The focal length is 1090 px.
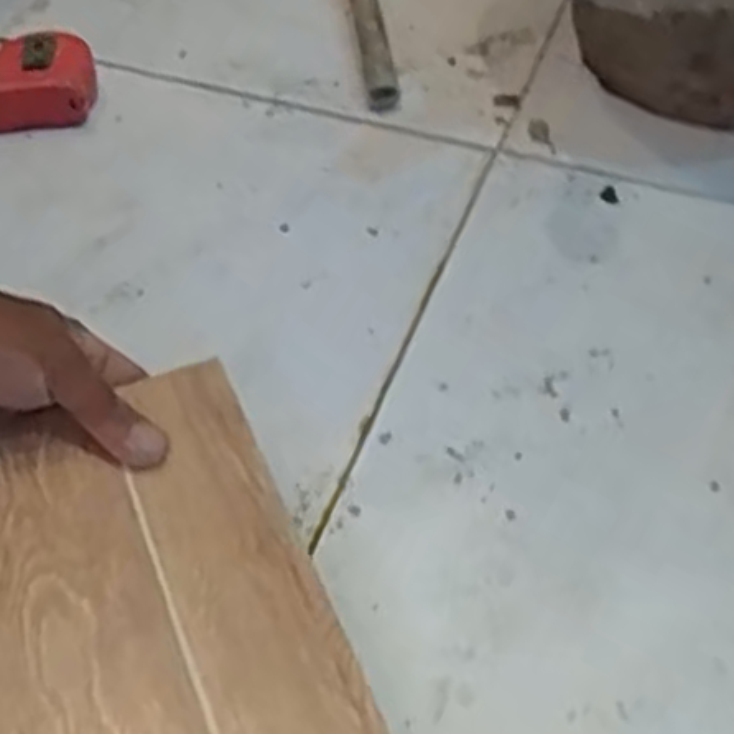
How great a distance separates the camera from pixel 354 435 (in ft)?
1.820

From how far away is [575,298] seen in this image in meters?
0.614

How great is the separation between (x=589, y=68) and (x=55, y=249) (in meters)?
0.393

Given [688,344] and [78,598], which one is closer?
[78,598]

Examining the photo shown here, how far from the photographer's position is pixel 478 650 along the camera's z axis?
0.485m

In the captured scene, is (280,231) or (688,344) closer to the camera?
(688,344)

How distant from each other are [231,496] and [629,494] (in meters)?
0.189

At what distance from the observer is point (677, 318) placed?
61.0 centimetres

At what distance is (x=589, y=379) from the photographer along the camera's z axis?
0.579m

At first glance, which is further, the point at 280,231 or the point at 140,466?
the point at 280,231

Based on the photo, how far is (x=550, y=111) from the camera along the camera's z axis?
0.716 meters

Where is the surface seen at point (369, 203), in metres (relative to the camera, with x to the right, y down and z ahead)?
(0.002, -0.100, 0.663)

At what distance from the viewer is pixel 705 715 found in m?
0.469

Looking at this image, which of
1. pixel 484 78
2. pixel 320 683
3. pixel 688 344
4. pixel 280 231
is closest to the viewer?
pixel 320 683

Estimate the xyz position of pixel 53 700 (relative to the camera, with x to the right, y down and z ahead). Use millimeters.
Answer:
(-122, 129, 432)

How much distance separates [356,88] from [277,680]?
437 mm

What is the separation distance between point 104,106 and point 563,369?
0.367 m

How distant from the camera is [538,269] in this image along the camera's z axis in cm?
62.5

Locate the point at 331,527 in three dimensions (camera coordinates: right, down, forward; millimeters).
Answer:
(-17, 74, 521)

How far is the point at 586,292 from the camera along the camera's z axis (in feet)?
2.029

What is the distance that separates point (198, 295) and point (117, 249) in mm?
64

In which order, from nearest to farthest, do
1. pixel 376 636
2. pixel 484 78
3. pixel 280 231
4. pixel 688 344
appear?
1. pixel 376 636
2. pixel 688 344
3. pixel 280 231
4. pixel 484 78

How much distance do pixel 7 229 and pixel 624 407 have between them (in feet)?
1.222
